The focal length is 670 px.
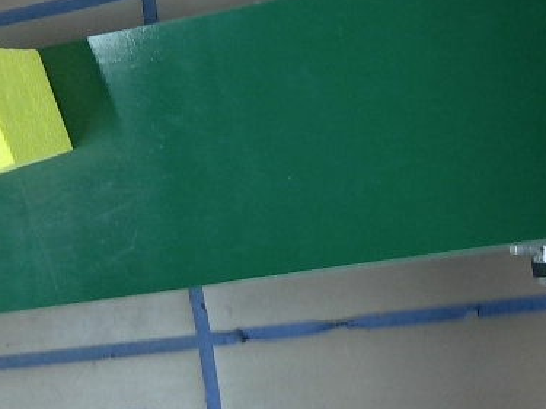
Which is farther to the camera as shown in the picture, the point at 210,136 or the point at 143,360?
the point at 143,360

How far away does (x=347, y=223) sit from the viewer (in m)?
0.368

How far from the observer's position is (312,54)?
36.1 centimetres

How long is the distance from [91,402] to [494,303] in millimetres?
289

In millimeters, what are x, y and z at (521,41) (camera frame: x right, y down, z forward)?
(128, -84, 339)

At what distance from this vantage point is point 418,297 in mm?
436

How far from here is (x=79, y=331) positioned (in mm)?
489

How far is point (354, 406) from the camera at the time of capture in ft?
1.484

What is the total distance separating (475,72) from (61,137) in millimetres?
233

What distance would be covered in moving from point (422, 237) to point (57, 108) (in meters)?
0.220

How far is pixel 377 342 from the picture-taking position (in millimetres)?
445

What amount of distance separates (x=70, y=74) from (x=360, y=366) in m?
0.258

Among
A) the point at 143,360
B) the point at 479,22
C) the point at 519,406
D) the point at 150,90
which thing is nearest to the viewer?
the point at 479,22

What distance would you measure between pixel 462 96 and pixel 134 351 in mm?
286

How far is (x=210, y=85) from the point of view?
1.229ft

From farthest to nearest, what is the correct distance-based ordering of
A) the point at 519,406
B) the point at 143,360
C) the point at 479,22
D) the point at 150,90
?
the point at 143,360
the point at 519,406
the point at 150,90
the point at 479,22

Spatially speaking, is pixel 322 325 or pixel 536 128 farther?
pixel 322 325

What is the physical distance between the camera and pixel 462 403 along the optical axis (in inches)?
17.20

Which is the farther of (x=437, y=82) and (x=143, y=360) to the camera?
(x=143, y=360)

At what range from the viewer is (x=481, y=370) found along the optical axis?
43.2cm

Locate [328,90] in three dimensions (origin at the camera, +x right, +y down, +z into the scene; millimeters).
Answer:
(30, -62, 362)

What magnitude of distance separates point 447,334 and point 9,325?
310mm

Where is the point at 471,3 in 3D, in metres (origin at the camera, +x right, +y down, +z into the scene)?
(0.103, -0.104, 0.341)
